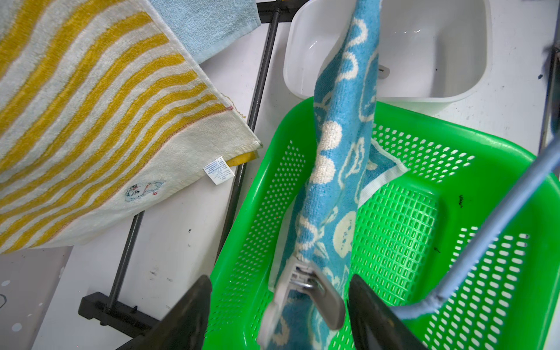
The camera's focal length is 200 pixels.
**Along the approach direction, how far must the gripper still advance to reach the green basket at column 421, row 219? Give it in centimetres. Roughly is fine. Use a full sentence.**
The forward distance from the fingertips along the tool axis to the green basket at column 421, row 219 is 14 cm.

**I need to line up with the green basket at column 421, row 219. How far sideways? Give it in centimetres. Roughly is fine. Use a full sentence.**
The lateral move that lines the hand up with the green basket at column 421, row 219 is 19 cm right.

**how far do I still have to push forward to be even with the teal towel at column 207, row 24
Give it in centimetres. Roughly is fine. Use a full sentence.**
To be level with the teal towel at column 207, row 24, the gripper must still advance 29 cm.

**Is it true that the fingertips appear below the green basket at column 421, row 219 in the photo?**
Yes.

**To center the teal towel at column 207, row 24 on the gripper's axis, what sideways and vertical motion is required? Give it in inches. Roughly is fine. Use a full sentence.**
The alignment correction needed for the teal towel at column 207, row 24 in the gripper's own frame is 4 in left and 5 in up.

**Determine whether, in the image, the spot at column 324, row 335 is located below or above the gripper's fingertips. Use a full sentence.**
The spot at column 324, row 335 appears below the gripper's fingertips in the image.

